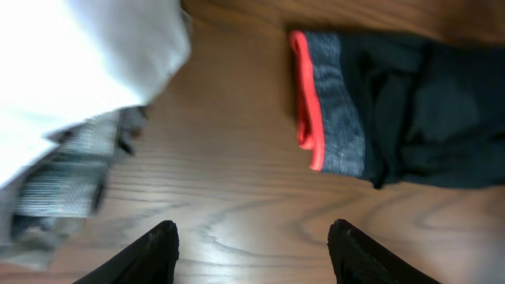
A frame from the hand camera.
Input: Out of the cloth at (402, 99) and the white garment at (93, 52), which is closer to the end effector?
Output: The white garment is nearest.
